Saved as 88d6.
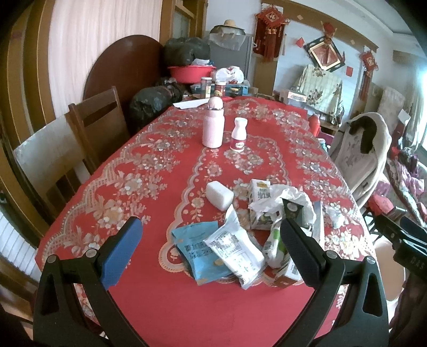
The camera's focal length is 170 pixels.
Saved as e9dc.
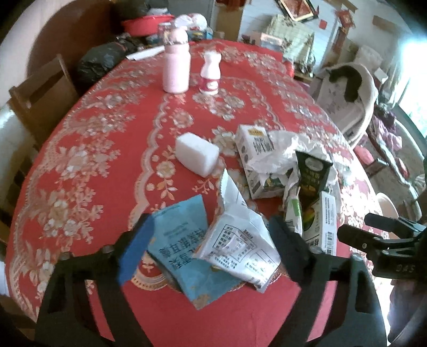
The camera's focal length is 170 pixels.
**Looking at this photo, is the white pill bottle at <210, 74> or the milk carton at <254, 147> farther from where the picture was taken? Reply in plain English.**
In terms of distance to the camera, between the white pill bottle at <210, 74> and the milk carton at <254, 147> the larger belongs to the white pill bottle.

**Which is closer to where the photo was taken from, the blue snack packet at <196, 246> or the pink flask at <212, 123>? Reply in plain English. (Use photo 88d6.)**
Of the blue snack packet at <196, 246> and the pink flask at <212, 123>, the lower depth value goes to the blue snack packet.

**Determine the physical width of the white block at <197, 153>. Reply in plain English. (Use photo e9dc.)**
Width-wise, the white block at <197, 153> comes in at 6.3 centimeters.

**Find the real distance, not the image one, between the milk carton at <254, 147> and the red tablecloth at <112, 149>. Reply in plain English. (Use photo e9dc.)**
A straight line from the milk carton at <254, 147> to the red tablecloth at <112, 149> would be 23.2 centimeters long.

